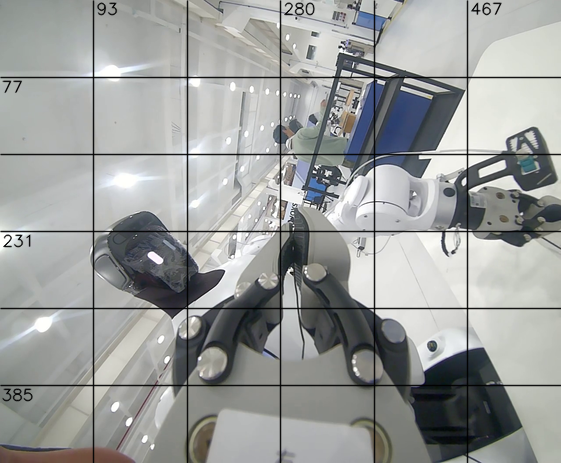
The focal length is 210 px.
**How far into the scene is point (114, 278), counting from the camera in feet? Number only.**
1.6

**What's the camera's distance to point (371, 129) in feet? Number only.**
5.2

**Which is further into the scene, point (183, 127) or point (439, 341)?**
point (183, 127)

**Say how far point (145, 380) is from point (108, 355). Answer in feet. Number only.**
3.2

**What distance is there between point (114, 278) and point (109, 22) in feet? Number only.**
13.5

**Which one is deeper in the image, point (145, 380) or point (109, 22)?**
point (145, 380)

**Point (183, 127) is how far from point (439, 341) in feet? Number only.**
16.0

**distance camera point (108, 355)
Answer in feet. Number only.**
11.6

